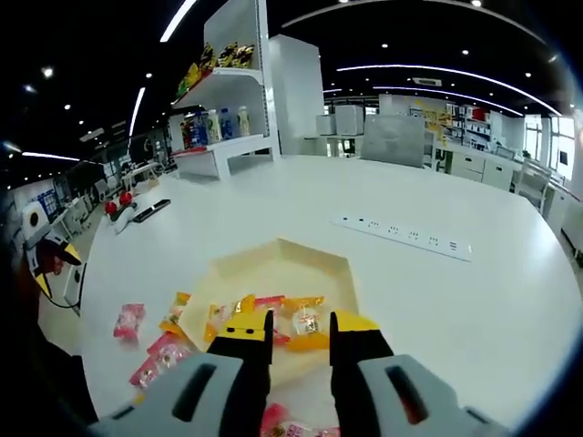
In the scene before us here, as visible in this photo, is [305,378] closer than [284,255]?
Yes

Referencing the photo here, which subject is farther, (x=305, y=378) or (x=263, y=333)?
(x=305, y=378)

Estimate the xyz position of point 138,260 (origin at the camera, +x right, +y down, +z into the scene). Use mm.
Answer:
(-367, 94, 314)

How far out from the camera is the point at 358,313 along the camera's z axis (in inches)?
6.54

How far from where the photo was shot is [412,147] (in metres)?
1.054

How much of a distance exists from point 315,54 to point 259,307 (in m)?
3.915

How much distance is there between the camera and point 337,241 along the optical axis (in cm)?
33.1

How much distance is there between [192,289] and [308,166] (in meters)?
0.723

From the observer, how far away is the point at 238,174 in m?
0.869

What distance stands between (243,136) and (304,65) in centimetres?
257.2

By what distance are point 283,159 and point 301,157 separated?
11.1cm

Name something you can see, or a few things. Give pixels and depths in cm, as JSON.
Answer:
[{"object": "table", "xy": [273, 200], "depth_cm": 52.5}, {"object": "hexagonal bowl", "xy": [273, 264], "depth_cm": 28.3}]

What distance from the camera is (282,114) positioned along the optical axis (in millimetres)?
2414

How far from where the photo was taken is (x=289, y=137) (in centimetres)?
254.7

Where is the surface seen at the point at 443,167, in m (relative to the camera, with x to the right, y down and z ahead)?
(1.765, -0.636, 1.830)

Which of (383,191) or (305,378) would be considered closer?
(305,378)

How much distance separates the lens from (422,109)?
4.749 meters

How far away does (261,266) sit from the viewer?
282 mm
